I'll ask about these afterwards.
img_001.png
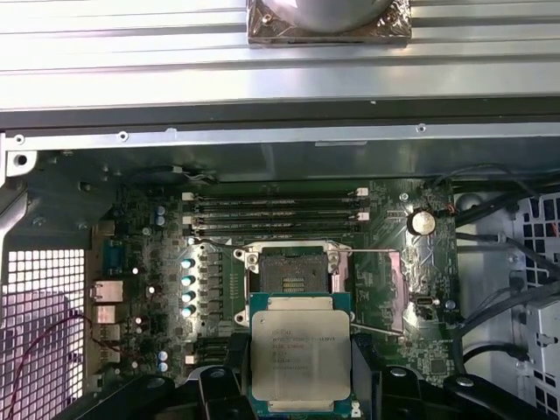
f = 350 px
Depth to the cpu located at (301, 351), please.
The range from the camera to the cpu located at (301, 351) is 15.0 cm.
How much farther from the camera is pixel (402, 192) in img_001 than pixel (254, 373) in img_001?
Pixel (402, 192) in img_001 is more remote from the camera than pixel (254, 373) in img_001 by 15.5 cm.
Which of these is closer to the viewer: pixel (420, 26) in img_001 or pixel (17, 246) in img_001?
Of pixel (420, 26) in img_001 and pixel (17, 246) in img_001, the lower depth value goes to pixel (17, 246) in img_001.
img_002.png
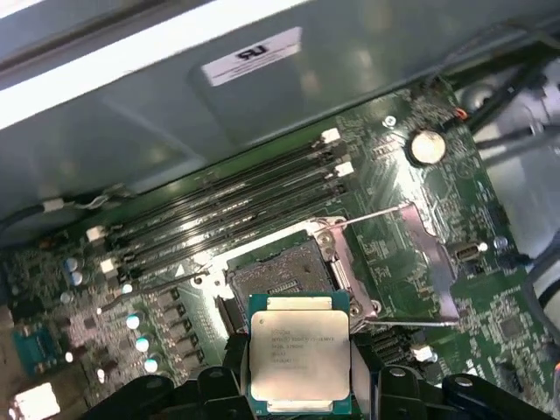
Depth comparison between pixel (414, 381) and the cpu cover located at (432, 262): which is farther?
Between pixel (414, 381) and the cpu cover located at (432, 262), the greater distance from the camera belongs to the cpu cover located at (432, 262).
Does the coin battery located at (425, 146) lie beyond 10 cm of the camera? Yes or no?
Yes.
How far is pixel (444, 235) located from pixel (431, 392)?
The direct distance between pixel (444, 235) and pixel (431, 392) works out to 12.5 cm.
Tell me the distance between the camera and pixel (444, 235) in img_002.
From where the picture was taken, pixel (444, 235) in img_002 is about 21.3 cm away.
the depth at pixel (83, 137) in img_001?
Pixel (83, 137) in img_001 sits 16.2 cm from the camera.
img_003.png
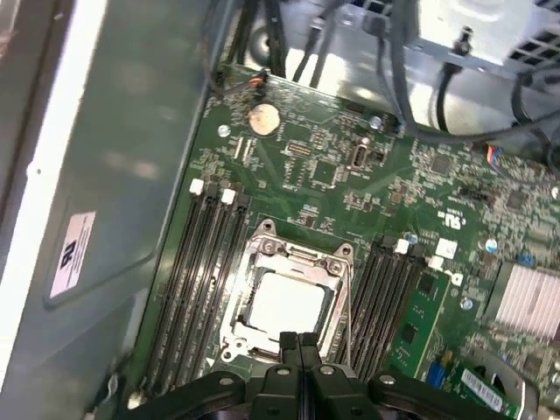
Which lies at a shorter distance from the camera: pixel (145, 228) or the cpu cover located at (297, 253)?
When pixel (145, 228) and the cpu cover located at (297, 253) are compared by distance to the camera, the closer is pixel (145, 228).
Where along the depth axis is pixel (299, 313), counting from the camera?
The camera's distance to pixel (299, 313) comes out to 23.1 cm.
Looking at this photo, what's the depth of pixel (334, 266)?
Pixel (334, 266) is at a depth of 23.1 cm.
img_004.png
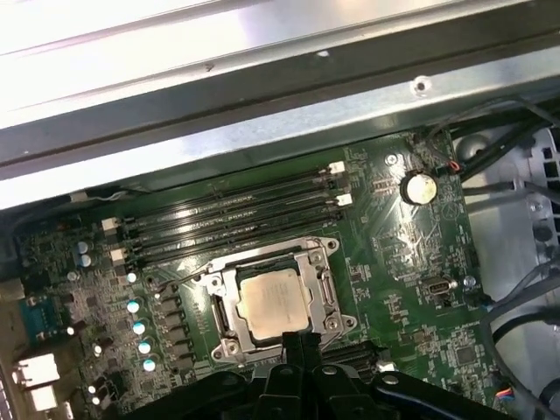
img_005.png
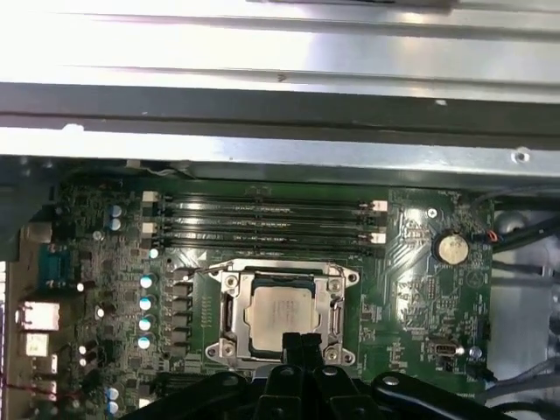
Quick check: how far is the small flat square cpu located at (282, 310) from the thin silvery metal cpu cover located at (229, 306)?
In the real scene, the small flat square cpu located at (282, 310) and the thin silvery metal cpu cover located at (229, 306) are separated by 3.6 cm, point to point.
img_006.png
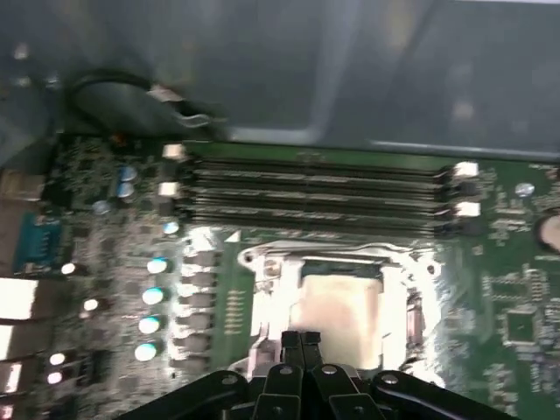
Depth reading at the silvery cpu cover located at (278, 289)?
The distance from the camera to the silvery cpu cover located at (278, 289) is 17.3 cm.
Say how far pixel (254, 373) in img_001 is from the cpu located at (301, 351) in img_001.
The Euclidean distance from pixel (254, 373) in img_001 to the cpu located at (301, 351) in img_001 measures 2.3 cm.
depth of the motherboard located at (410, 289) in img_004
The distance between the lens and the motherboard located at (410, 289) in img_004 is 23.9 cm.
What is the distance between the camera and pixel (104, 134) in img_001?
Pixel (104, 134) in img_001 appears at a camera distance of 16.2 cm.
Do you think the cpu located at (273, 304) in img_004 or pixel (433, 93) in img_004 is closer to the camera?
Between the cpu located at (273, 304) in img_004 and pixel (433, 93) in img_004, the one that comes first in depth is pixel (433, 93) in img_004.
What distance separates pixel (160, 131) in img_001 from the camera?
From the look of it, pixel (160, 131) in img_001 is 16.1 cm from the camera.
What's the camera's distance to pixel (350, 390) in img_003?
Pixel (350, 390) in img_003 has a depth from the camera of 9.9 cm.
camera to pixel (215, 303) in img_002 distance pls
The scene depth at pixel (215, 303) in img_002 is 21.3 cm.
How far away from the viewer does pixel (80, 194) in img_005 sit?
In camera coordinates, pixel (80, 194) in img_005 has a depth of 23.9 cm.
